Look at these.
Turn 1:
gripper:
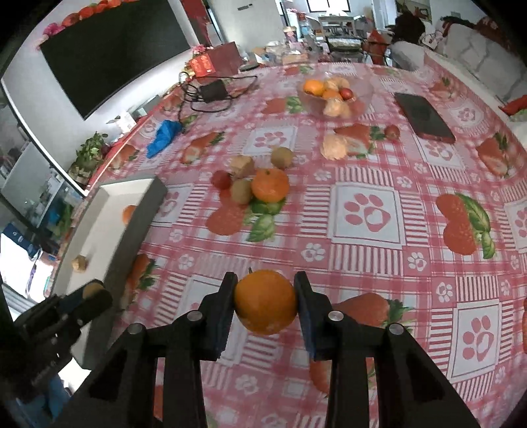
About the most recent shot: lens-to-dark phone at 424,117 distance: 0.220 meters
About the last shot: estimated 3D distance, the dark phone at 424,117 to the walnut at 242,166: 0.305 meters
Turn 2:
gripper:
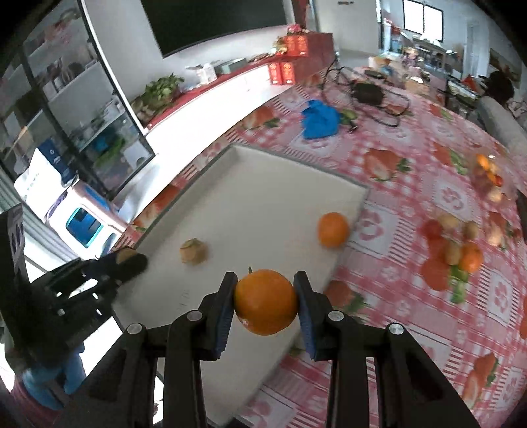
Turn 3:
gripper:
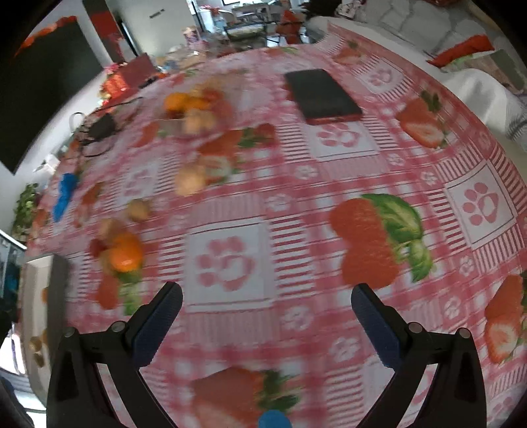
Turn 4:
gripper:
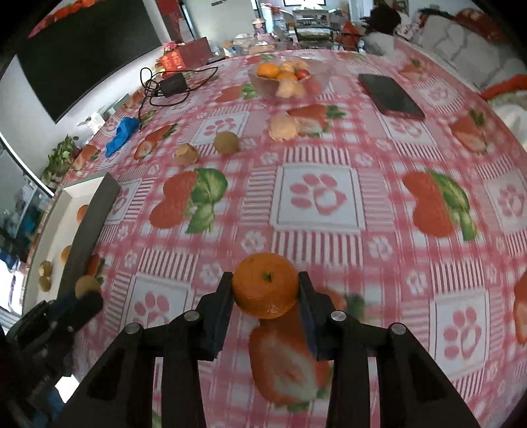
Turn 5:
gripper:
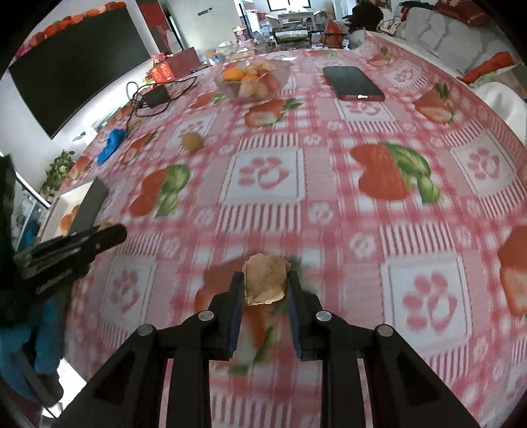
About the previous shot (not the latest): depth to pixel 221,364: 0.111 meters
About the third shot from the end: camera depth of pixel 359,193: 0.160 meters
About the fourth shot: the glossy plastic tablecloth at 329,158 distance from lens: 0.183 meters
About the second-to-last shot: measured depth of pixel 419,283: 0.112 meters
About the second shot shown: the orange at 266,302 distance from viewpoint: 0.094 meters
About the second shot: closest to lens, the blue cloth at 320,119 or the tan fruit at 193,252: the tan fruit
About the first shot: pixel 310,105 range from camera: 0.257 meters
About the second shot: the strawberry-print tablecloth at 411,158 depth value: 0.263 meters
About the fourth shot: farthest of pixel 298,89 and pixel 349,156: pixel 298,89
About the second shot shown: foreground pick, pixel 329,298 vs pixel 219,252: pixel 329,298
